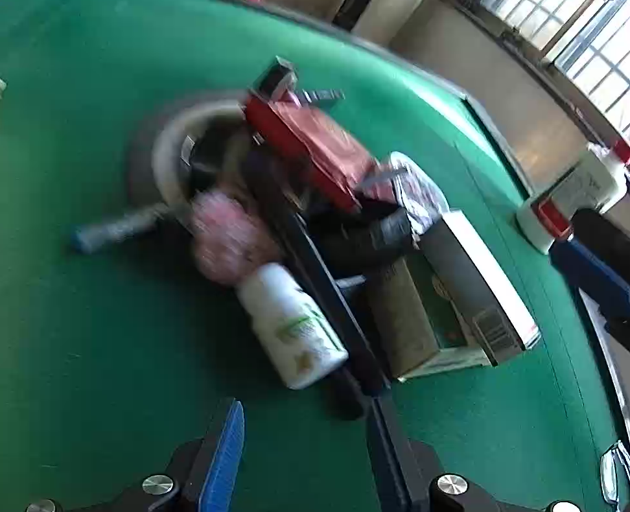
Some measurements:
**Question:** I need to know: is the surface at (386, 343) nearer the camera than the green desk seen at (92, 273) is? True or false?
**Answer:** false

**Question:** the depth at the surface at (336, 272)? In centimeters, please. Round it.
**Answer:** The surface at (336, 272) sits about 22 cm away.

**Question:** Where along the depth axis is the surface at (468, 30), counting from the camera? In centimeters, please. Round it.
**Answer:** That's 146 cm.

**Question:** If I drew a straight line from the green desk seen at (92, 273) to the surface at (84, 444), how long would it be? In centimeters, please. Round it.
**Answer:** The distance is about 9 cm.

**Question:** What is the depth value of the surface at (359, 281)? In centimeters, please. Round it.
**Answer:** The depth is 27 cm.

**Question:** Next, the distance between the surface at (319, 360) and the surface at (359, 281). In centimeters, please. Round it.
**Answer:** Around 10 cm.

**Question:** Work out how far the surface at (380, 210) is from the camera's viewpoint. In centimeters, please. Round it.
**Answer:** 23 cm, roughly.

